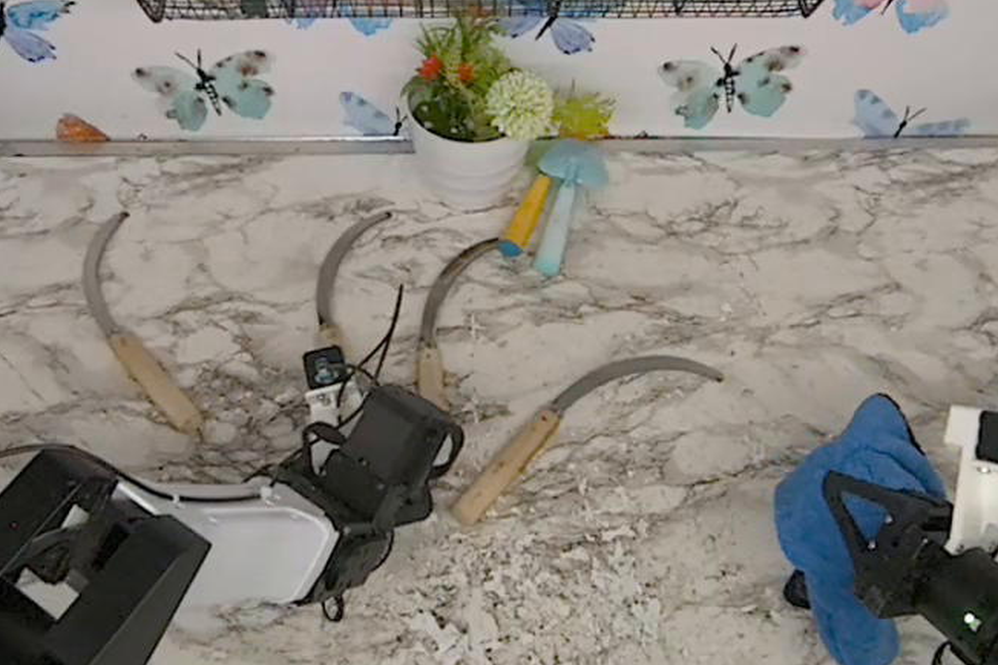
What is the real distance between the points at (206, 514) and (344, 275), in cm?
55.8
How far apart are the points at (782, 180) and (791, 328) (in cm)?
19.3
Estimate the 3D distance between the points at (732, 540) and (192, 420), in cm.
46.9
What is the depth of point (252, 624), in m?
0.906
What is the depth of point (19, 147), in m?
1.268
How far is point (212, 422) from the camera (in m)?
1.017
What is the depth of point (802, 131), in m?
1.266
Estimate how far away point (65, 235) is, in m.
1.160
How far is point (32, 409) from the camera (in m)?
1.030
